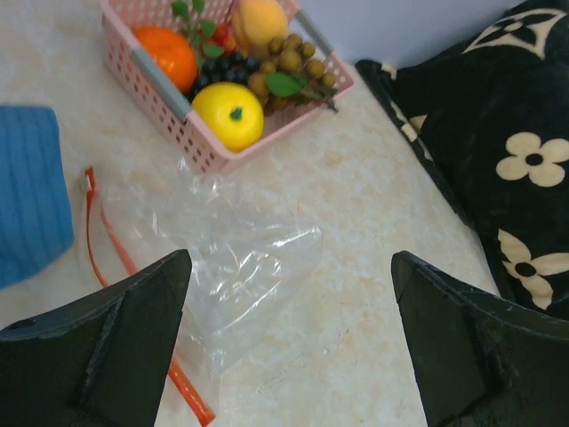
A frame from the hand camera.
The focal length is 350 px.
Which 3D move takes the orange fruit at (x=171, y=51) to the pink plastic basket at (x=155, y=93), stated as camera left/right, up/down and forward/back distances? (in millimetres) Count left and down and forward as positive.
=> [11, 53, -16]
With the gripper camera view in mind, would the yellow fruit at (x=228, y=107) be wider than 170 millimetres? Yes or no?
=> no
